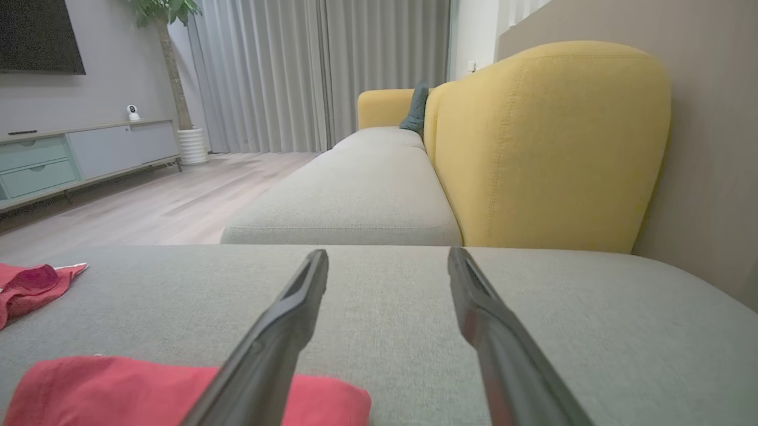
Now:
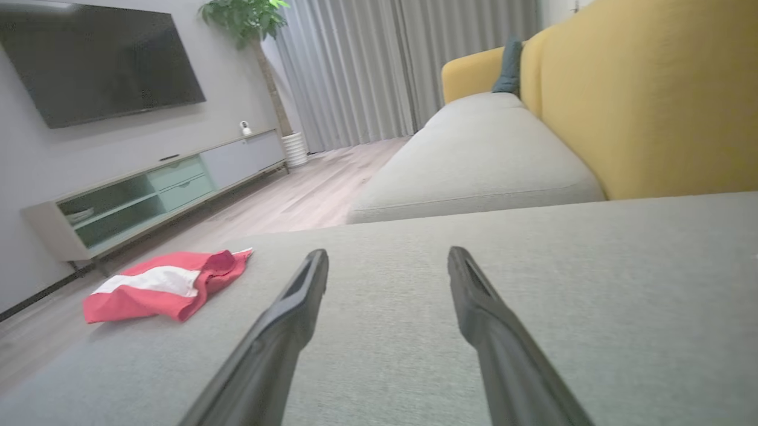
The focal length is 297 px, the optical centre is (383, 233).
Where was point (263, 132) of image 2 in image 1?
[154, 121]
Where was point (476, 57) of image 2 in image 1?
[390, 92]
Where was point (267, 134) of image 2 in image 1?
[160, 124]
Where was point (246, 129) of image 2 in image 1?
[133, 114]
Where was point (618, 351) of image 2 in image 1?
[399, 391]
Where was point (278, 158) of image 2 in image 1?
[170, 153]
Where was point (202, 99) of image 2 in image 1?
[81, 71]
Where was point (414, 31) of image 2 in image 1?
[337, 55]
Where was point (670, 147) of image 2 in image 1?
[504, 207]
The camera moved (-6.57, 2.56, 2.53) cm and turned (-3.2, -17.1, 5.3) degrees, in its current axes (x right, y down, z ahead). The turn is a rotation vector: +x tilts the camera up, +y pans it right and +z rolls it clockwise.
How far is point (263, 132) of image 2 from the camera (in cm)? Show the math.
Match in image 1: (154, 121)
Lens distortion: small
Corrected for the turn = (154, 121) rotated by (3.2, 17.1, -5.3) degrees = (261, 136)
Disparity in y = 136 - 132 = 4 px, too small to triangulate
Depth ≈ 296.3 cm
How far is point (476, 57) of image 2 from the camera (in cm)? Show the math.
Match in image 1: (390, 92)
Lens distortion: small
Corrected for the turn = (390, 92) rotated by (3.2, 17.1, -5.3) degrees = (468, 59)
Disparity in x = 468 - 476 = -8 px, too small to triangulate
Depth ≈ 254.2 cm
